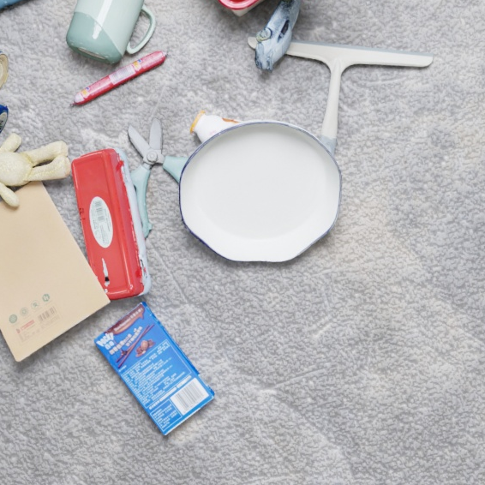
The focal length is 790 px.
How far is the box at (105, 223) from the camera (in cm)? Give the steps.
Opposite edges: (98, 150), (126, 297)
Actual size ~ 20.1 cm
Apparent size = sqrt((126 - 98)**2 + (297 - 150)**2) = 150 px
Depth = focal length * actual size / apparent size = 790 * 20.1 / 150 = 105.9 cm
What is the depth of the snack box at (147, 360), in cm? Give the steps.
Opposite edges: (117, 321), (189, 416)
Actual size ~ 15.9 cm
Apparent size = sqrt((189 - 117)**2 + (416 - 321)**2) = 119 px
Depth = focal length * actual size / apparent size = 790 * 15.9 / 119 = 105.6 cm
